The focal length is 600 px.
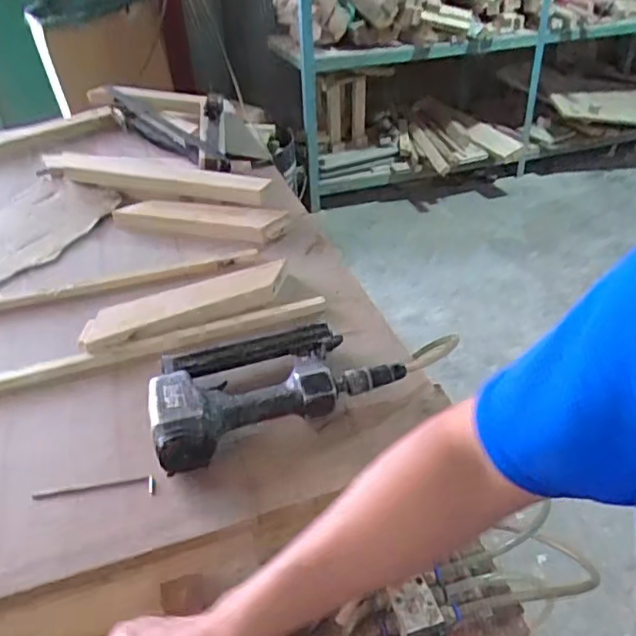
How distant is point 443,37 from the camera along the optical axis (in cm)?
236.5

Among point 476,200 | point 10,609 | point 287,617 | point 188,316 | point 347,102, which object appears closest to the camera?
point 287,617

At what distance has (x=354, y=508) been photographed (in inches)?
16.69

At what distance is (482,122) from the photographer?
2.752 m

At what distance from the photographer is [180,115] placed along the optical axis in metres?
1.413

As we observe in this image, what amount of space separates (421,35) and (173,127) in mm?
1427

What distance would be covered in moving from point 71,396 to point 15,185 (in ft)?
2.339

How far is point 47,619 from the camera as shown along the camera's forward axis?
0.542 metres

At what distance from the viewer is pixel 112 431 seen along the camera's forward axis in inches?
26.21

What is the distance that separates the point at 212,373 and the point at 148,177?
55.7 centimetres

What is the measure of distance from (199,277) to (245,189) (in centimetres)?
21.1

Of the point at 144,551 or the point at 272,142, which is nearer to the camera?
the point at 144,551

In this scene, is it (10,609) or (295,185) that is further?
(295,185)

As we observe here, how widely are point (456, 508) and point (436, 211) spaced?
8.378 feet

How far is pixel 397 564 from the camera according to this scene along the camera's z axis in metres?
0.417

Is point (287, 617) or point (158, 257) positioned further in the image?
point (158, 257)

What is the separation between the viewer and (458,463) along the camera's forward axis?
0.402 m

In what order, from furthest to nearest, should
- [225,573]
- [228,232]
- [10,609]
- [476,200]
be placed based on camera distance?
[476,200] → [228,232] → [225,573] → [10,609]

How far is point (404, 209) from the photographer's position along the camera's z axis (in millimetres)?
2849

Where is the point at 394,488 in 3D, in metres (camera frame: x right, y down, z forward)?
(0.053, 0.118, 0.413)

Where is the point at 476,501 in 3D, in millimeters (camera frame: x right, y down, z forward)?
(107, 124, 404)

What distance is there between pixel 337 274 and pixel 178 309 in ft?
0.796

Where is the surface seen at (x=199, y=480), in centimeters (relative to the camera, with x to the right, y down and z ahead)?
(-12.1, 16.5, 61.0)
